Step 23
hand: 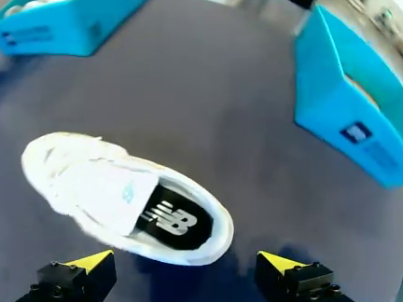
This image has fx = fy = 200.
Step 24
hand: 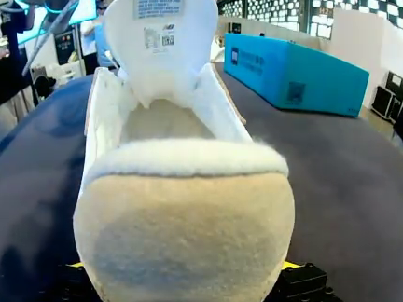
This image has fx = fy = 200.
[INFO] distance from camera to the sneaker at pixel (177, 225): 4.5 cm.
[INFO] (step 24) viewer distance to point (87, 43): 251.2 cm.
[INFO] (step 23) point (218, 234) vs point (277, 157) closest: Point (218, 234).
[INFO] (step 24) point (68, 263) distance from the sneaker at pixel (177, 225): 13.7 cm.
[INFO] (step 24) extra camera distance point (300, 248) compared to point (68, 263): 2.3 cm.
